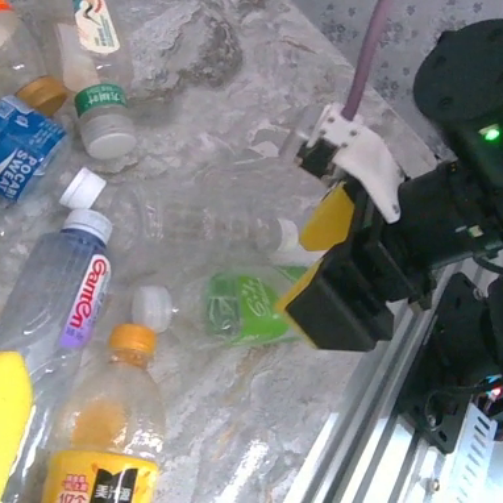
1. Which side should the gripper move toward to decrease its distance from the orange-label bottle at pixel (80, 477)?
Left.
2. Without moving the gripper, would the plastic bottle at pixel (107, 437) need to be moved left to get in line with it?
Nope.
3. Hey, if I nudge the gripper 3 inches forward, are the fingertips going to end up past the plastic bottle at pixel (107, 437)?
Nope.
